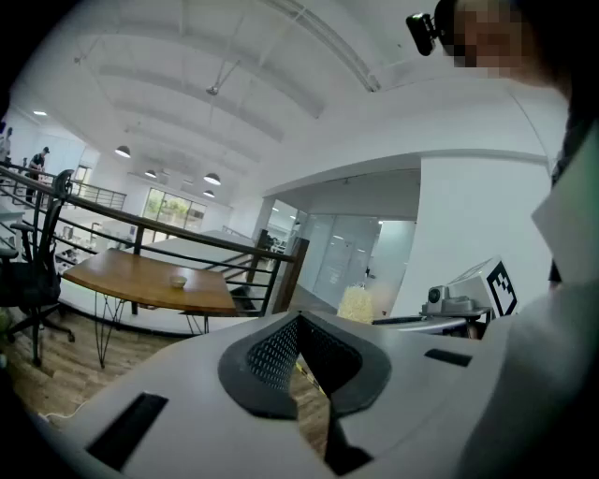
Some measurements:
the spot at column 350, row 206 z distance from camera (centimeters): 348
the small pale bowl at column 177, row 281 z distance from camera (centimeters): 70
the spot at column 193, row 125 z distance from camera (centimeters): 287
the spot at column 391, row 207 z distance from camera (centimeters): 267
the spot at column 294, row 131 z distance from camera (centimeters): 279
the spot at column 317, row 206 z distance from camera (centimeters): 441
